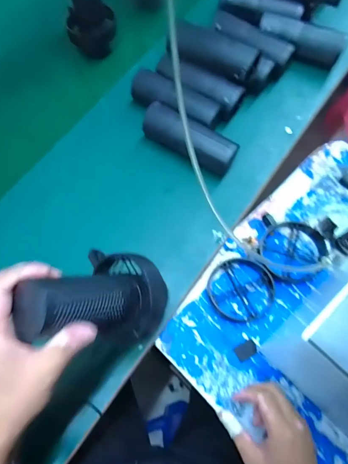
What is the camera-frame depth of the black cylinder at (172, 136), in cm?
53.7
